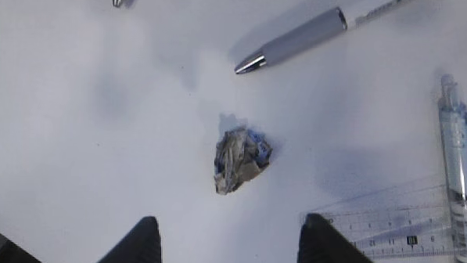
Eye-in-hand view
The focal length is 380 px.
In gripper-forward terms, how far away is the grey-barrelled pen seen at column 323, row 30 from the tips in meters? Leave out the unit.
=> 0.085
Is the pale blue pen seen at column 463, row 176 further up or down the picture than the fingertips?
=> up
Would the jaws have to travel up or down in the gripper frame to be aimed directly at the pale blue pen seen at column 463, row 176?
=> down
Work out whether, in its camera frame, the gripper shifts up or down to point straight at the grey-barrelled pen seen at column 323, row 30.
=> up
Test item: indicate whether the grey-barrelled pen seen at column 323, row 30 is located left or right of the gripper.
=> right
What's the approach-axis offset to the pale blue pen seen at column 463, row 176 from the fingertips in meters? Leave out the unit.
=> 0.066
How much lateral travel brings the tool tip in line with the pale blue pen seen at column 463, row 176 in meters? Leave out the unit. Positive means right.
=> +0.119
